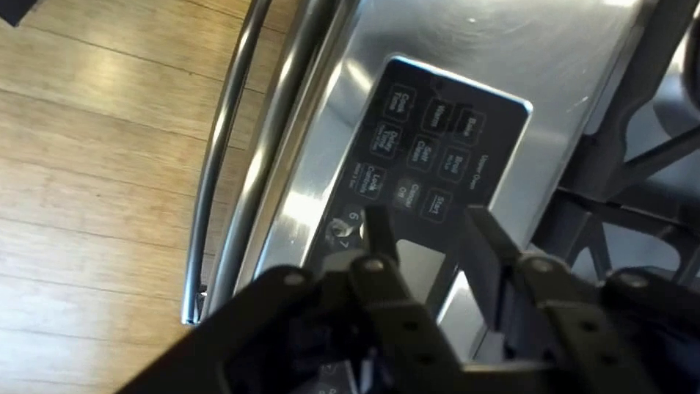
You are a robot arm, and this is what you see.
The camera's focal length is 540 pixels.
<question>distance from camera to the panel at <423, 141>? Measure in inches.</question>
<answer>about 12.3 in</answer>
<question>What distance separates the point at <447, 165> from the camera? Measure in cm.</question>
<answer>about 31.5 cm</answer>
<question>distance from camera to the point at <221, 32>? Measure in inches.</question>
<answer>about 43.4 in</answer>
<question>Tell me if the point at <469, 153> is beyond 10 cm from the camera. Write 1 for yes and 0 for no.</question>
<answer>1</answer>
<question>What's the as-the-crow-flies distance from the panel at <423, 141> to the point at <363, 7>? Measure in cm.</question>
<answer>about 8.1 cm</answer>
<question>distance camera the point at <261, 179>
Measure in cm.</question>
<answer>about 40.1 cm</answer>
